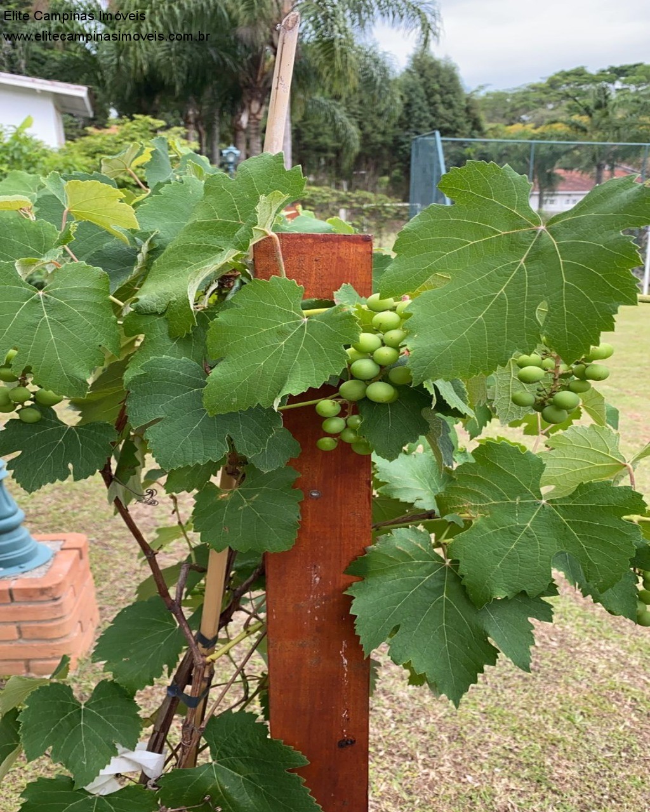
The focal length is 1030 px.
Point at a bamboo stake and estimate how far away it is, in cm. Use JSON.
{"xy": [282, 83], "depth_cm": 102.4}
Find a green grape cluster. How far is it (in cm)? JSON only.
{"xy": [559, 381], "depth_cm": 96.8}
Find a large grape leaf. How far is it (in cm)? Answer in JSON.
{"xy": [535, 524], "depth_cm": 95.3}
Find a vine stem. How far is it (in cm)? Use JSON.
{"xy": [155, 569], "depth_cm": 117.3}
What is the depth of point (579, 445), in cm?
101.4
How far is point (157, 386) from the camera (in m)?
0.91
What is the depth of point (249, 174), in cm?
90.0
